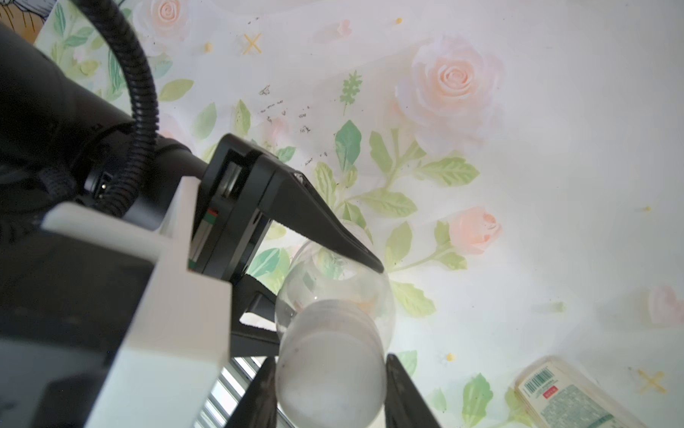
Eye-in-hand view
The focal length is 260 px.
true distance the point at <623, 16> to the point at <614, 253> - 0.211 meters
camera depth of the point at <169, 72> - 0.339 meters
more distant: the point at <527, 96> or the point at <151, 25> - The point at <151, 25>
the point at <345, 87> camera range - 0.301 meters
depth of the point at <623, 16> - 0.261 meters
